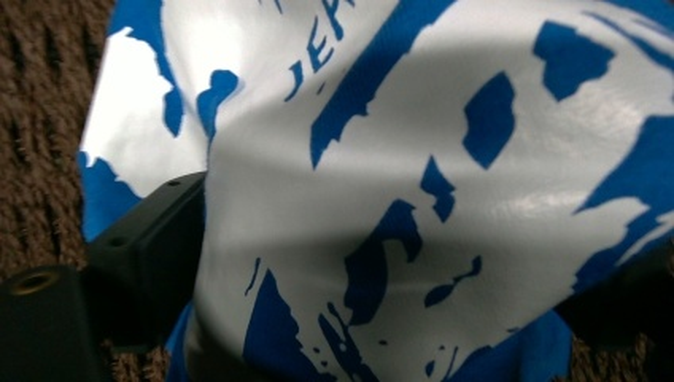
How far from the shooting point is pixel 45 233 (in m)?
0.112

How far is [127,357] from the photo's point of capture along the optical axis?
0.113 m

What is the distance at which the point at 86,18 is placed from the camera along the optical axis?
0.103 m

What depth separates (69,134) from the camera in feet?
0.351

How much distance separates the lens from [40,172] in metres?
0.109

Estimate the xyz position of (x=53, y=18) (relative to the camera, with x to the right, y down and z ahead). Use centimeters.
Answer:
(-8.5, -5.2, 10.3)

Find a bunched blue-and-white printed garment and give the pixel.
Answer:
(414, 198)

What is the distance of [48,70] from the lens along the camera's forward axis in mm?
105

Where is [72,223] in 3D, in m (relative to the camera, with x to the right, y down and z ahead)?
(-0.085, 0.011, 0.111)

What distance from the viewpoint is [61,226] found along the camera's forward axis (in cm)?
11.2

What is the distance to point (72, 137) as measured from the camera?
107 millimetres
